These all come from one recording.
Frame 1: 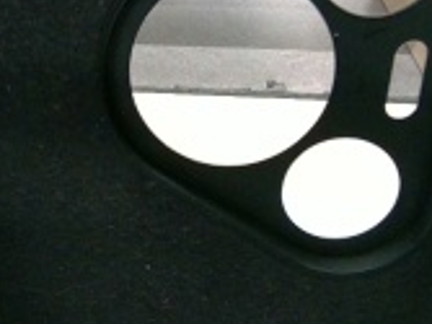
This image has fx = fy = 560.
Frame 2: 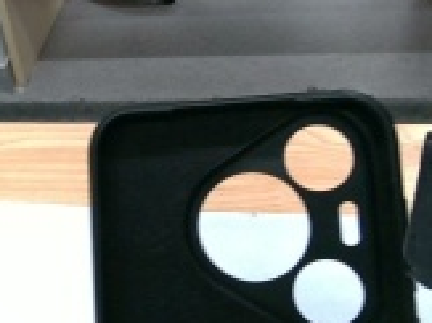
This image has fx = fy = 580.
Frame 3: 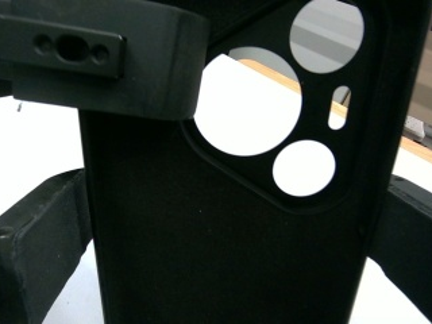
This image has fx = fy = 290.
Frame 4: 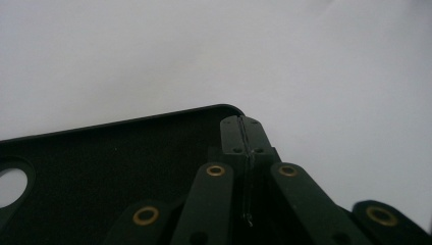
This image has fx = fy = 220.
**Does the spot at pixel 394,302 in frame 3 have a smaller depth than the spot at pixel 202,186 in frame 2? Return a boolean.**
False

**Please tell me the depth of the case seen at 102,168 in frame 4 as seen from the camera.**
Approximately 10.6 cm

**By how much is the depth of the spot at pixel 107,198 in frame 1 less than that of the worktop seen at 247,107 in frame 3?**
34.1 cm

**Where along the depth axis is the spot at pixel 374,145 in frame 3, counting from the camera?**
Approximately 7.6 cm

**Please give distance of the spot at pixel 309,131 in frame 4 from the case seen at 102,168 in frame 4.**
Approximately 11.1 cm

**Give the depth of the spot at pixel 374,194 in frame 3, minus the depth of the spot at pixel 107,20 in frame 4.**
-7.4 cm

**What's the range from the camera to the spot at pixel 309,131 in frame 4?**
Approximately 12.5 cm

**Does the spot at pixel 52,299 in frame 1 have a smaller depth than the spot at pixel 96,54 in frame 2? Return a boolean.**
True

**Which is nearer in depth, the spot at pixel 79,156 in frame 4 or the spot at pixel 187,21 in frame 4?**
The spot at pixel 79,156 in frame 4

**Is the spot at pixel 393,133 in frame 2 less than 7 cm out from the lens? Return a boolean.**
False

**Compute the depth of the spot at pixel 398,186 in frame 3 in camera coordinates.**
Approximately 8.3 cm

